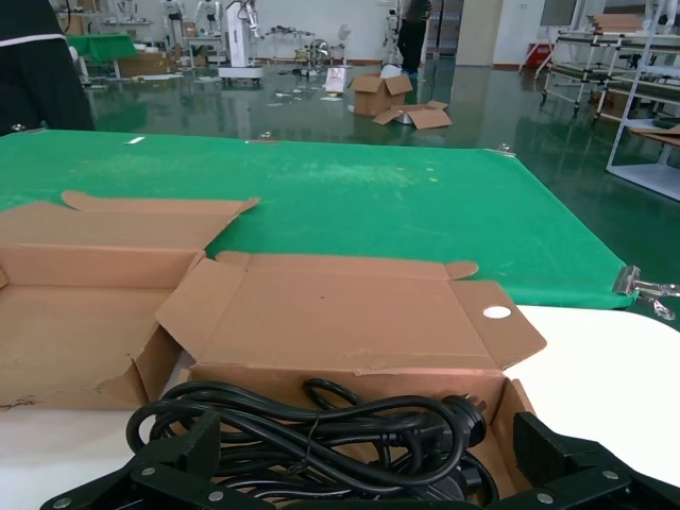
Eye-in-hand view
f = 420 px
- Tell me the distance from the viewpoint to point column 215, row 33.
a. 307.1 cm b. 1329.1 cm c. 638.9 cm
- c.
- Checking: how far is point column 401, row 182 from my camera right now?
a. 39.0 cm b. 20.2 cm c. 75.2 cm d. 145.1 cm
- c.
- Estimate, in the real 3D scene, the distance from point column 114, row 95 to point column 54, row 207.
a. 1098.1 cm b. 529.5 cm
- b.
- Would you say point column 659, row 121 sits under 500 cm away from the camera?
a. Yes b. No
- a.
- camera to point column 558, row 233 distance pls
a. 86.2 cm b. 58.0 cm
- b.
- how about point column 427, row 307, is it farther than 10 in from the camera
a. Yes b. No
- a.
